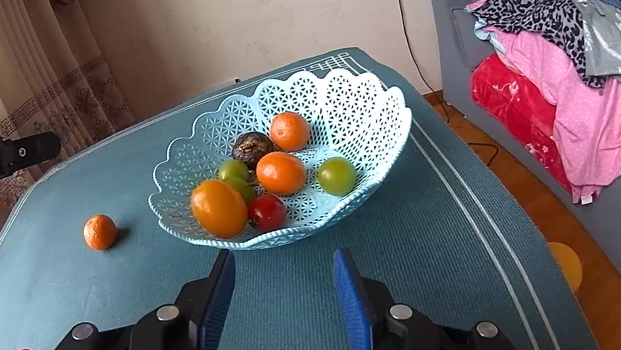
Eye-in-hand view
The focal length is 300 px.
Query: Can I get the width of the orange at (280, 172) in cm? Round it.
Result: Approx. 4 centimeters
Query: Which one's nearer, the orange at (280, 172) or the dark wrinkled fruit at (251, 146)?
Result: The orange
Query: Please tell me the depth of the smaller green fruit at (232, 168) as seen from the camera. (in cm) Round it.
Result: Approx. 26 centimeters
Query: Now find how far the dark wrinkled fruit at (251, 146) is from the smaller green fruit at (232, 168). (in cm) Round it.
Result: Approx. 3 centimeters
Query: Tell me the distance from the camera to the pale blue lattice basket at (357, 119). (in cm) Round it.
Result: Approx. 27 centimeters
